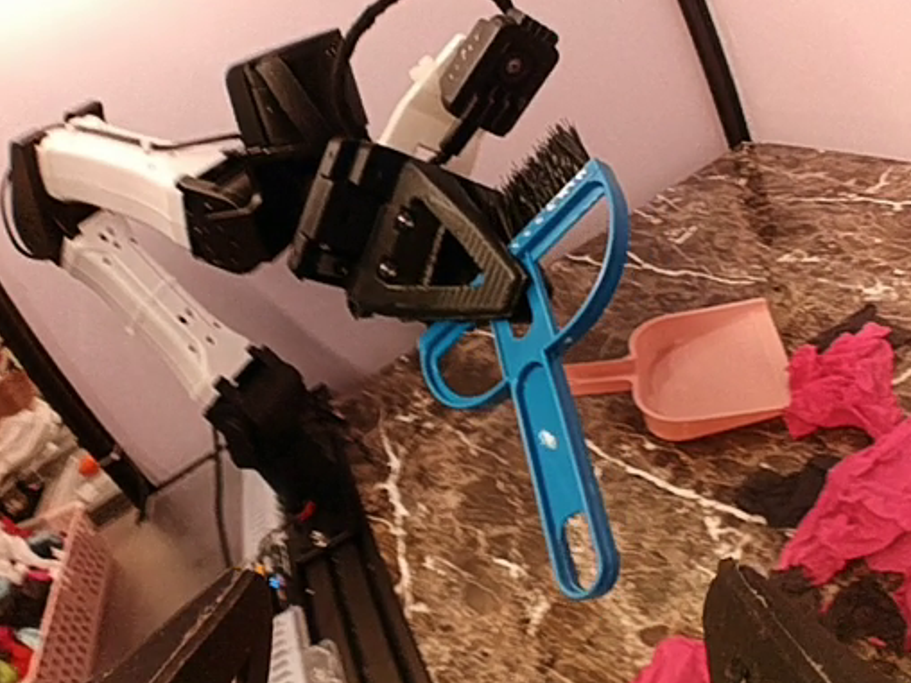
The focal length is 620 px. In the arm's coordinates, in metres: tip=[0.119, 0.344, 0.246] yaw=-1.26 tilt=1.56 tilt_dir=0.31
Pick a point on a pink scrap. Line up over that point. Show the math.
Pink scrap: at (843, 384)
Going straight down, the gripper lands: below the image
Error right in the image: about 0.172 m
Error up in the image: about 0.242 m
Image right, in the arm's axes = (cos(yaw), sin(yaw)) = (cos(-1.26), sin(-1.26)) = (0.306, -0.952)
Image up, in the arm's axes = (-sin(yaw), cos(yaw)) = (0.952, 0.306)
Move = error right * image right + error up * image up = 0.172 * (0.306, -0.952) + 0.242 * (0.952, 0.306) = (0.283, -0.090) m
Target = tip + move = (0.119, 0.344) + (0.283, -0.090) = (0.402, 0.254) m
Distance to move = sqrt(0.283^2 + (-0.090)^2) = 0.297 m
Lined up already (within 0.02 m)? 0.297 >= 0.02, so no
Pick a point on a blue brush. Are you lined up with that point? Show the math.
Blue brush: at (563, 477)
Going straight down, the gripper lands: below the image
Error right in the image: about 0.007 m
Error up in the image: about 0.069 m
Image right, in the arm's axes = (cos(yaw), sin(yaw)) = (cos(-1.26), sin(-1.26)) = (0.306, -0.952)
Image up, in the arm's axes = (-sin(yaw), cos(yaw)) = (0.952, 0.306)
Move = error right * image right + error up * image up = 0.007 * (0.306, -0.952) + 0.069 * (0.952, 0.306) = (0.068, 0.014) m
Target = tip + move = (0.119, 0.344) + (0.068, 0.014) = (0.187, 0.358) m
Distance to move = sqrt(0.068^2 + 0.014^2) = 0.069 m
Lined up (within 0.02 m)? 0.069 >= 0.02, so no
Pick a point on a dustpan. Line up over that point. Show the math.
Dustpan: at (703, 373)
Going straight down, the gripper lands: below the image
Error right in the image: about 0.091 m
Error up in the image: about 0.337 m
Image right, in the arm's axes = (cos(yaw), sin(yaw)) = (cos(-1.26), sin(-1.26)) = (0.306, -0.952)
Image up, in the arm's axes = (-sin(yaw), cos(yaw)) = (0.952, 0.306)
Move = error right * image right + error up * image up = 0.091 * (0.306, -0.952) + 0.337 * (0.952, 0.306) = (0.349, 0.016) m
Target = tip + move = (0.119, 0.344) + (0.349, 0.016) = (0.468, 0.360) m
Distance to move = sqrt(0.349^2 + 0.016^2) = 0.349 m
Lined up already (within 0.02 m)? 0.349 >= 0.02, so no
